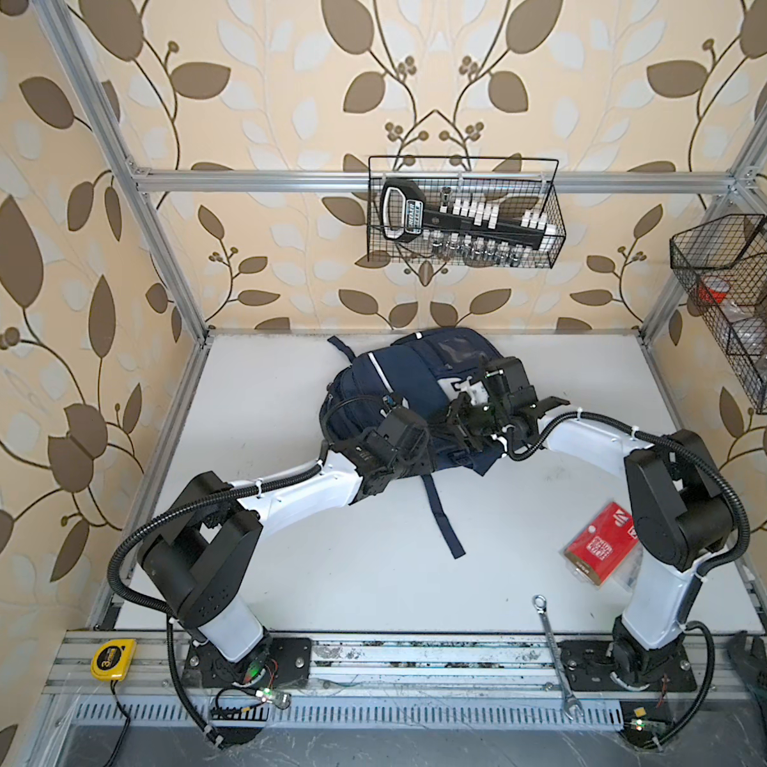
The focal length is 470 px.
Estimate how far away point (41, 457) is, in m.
0.734
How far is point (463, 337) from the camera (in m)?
1.138
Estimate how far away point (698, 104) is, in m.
0.841
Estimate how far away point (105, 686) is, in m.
0.730
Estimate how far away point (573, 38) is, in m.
0.771
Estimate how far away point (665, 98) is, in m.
0.833
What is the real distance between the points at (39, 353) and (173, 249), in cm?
44.6
